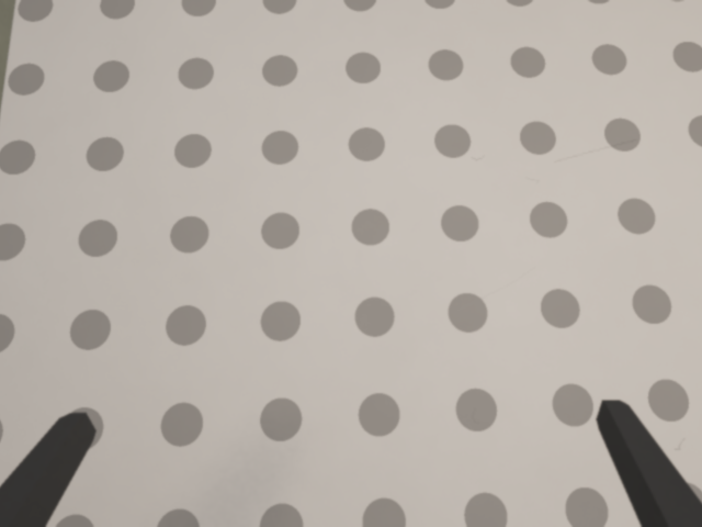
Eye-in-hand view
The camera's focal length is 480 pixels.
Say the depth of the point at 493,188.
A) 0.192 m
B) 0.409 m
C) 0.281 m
A

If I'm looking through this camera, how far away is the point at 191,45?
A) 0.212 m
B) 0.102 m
A

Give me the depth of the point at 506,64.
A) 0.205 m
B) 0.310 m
A

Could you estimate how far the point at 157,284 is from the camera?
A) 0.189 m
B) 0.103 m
A

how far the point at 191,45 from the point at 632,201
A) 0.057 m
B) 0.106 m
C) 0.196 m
C

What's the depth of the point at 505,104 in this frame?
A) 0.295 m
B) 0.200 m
B

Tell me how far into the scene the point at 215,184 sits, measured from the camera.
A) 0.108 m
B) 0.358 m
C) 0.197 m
C

